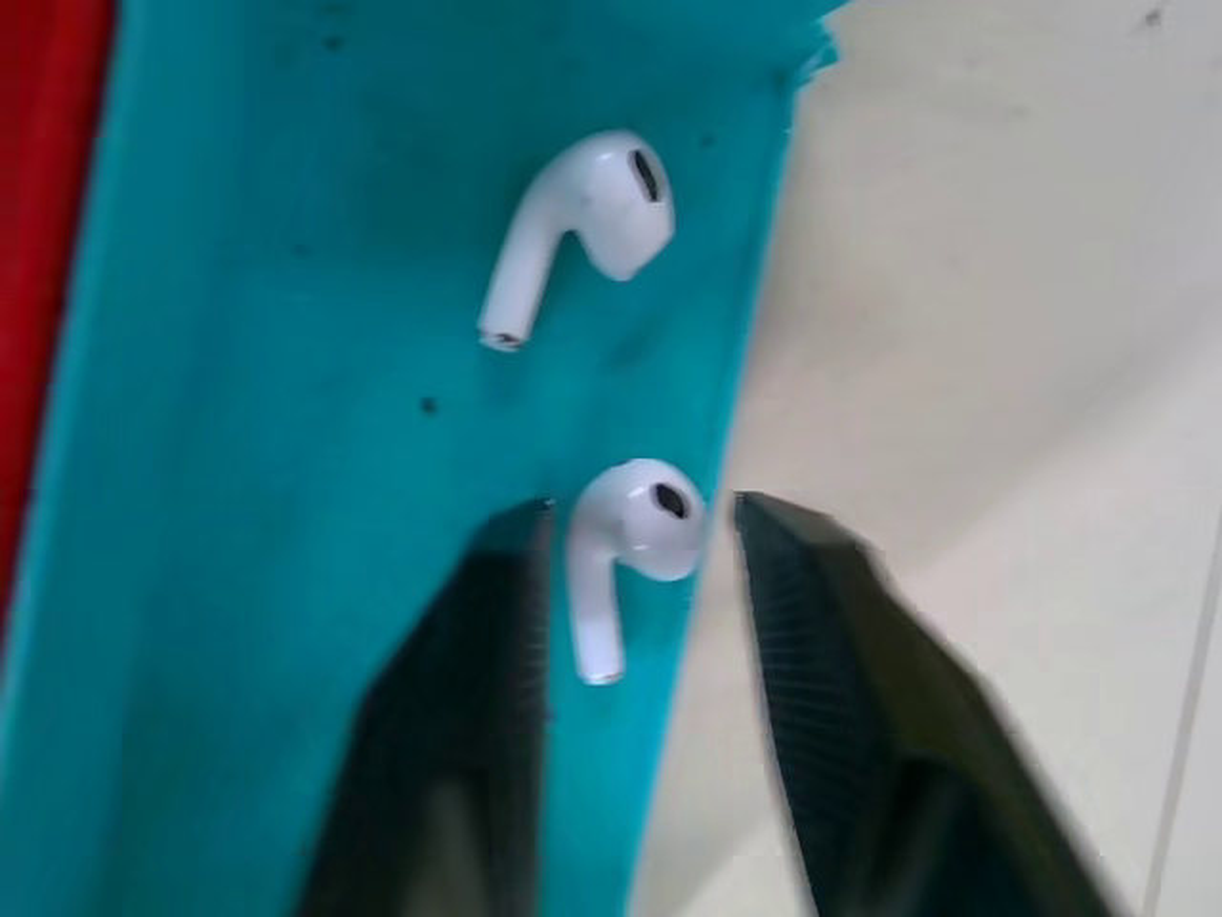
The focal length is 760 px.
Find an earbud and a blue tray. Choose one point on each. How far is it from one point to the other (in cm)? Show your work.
Earbud: pixel (638, 516), depth ~ 10.9 cm
Blue tray: pixel (396, 161), depth ~ 10.4 cm
Difference in the image plane ~ 6.0 cm
Depth difference = 10.9 - 10.4 = 0.5 cm
Total distance = sqrt(difference in the image plane**2 + depth difference**2) = sqrt(6.0**2 + 0.5**2) = 6.0 cm
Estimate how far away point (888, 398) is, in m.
0.133
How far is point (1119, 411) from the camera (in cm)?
14.9
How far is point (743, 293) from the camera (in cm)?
12.3
